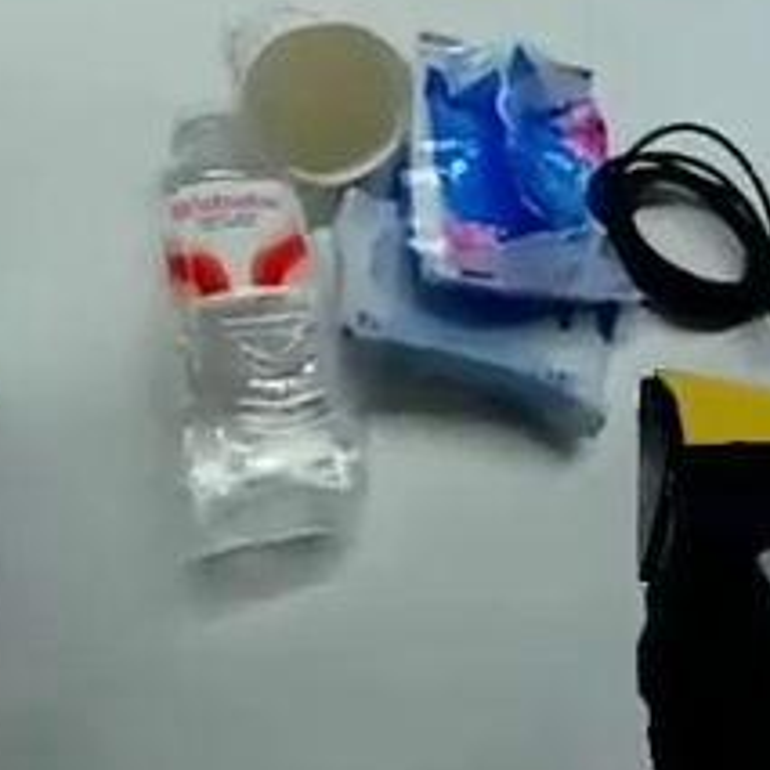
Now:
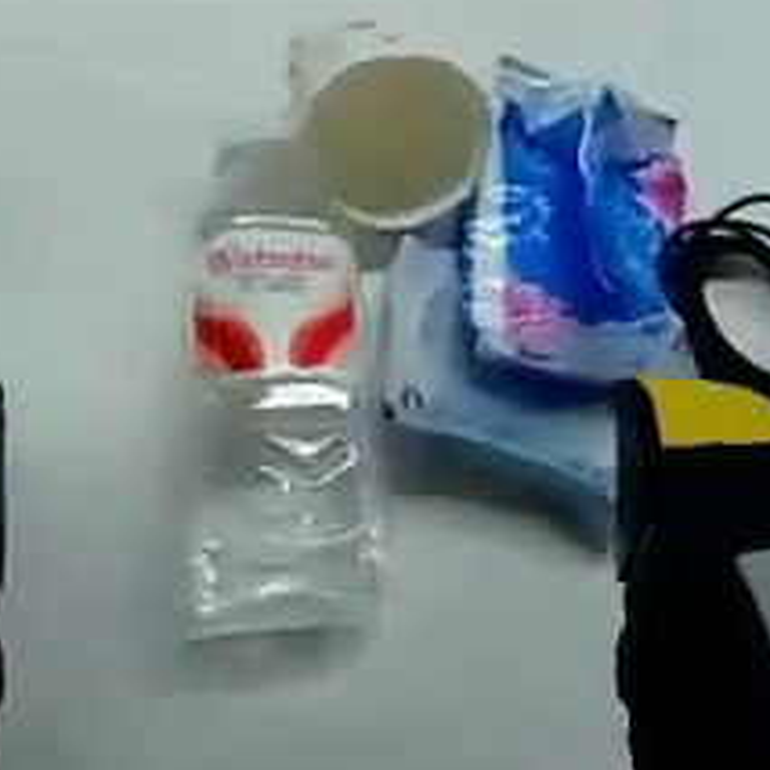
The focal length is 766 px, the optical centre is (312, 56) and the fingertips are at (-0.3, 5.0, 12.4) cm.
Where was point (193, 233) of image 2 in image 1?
[157, 197]
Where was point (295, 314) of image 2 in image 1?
[251, 243]
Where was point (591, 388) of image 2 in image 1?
[534, 304]
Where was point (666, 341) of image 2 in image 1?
[593, 248]
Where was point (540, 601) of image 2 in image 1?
[511, 502]
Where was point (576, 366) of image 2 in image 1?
[517, 283]
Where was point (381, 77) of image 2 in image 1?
[306, 47]
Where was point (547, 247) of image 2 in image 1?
[479, 188]
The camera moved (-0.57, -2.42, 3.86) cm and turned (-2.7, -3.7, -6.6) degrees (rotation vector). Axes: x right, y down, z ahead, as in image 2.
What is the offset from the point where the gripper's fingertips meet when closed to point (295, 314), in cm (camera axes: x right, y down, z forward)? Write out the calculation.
Same point in image 1: (251, 243)
Lens distortion: small
Without the rotation = (251, 243) rotated by (2.7, 3.7, 6.6) degrees = (282, 199)
Parallax in y = 199 - 314 = -115 px
Pixels from centre = 199 - 56 = 143 px
Depth = (focal length * move down - pixels from centre * move ahead) / parallax = (766 * (-2.42) - 143 * 3.86) / (-115) = (-1853.72 - 551.98) / (-115) = -2405.7 / (-115) = 20.9 cm
Right of the camera: about -0.5 cm
Down from the camera: about 7.3 cm
From the fingertips = (right, down, depth) - fingertips = (-0.5, 7.3, 20.9) - (-0.3, 5.0, 12.4) = (-0.2, 2.3, 8.5) cm
Between the fingers? no
